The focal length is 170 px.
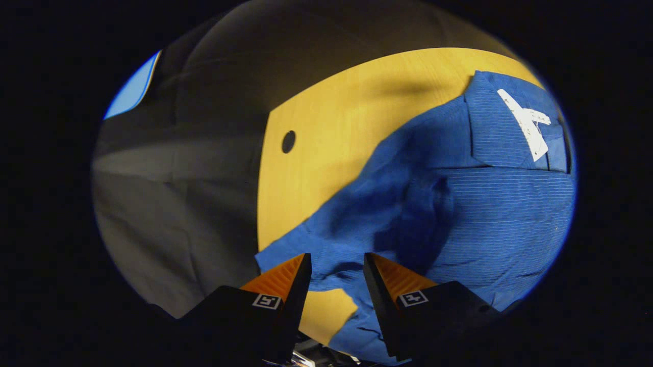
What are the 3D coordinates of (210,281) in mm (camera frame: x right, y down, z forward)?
(-573, 524, 514)

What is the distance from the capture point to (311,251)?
0.934 feet

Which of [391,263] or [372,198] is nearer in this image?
[391,263]

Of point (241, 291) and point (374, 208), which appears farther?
point (374, 208)

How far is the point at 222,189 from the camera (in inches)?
23.33

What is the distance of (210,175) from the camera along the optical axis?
1.773ft

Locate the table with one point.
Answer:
(331, 127)

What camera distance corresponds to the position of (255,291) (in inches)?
3.21

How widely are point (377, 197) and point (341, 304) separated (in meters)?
0.254

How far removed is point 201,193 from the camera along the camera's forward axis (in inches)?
20.76

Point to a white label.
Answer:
[526,127]

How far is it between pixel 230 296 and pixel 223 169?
64.6cm

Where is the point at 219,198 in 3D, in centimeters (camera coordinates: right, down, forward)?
(-46.1, 5.0, 58.4)

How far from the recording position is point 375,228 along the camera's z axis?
7.55 inches

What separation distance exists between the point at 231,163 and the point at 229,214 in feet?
0.824

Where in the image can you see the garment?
(500, 218)

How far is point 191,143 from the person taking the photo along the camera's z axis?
0.398 m

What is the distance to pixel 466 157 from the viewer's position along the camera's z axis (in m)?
0.118

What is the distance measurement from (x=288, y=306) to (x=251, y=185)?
700 millimetres

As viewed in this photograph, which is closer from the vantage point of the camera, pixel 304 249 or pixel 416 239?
pixel 416 239
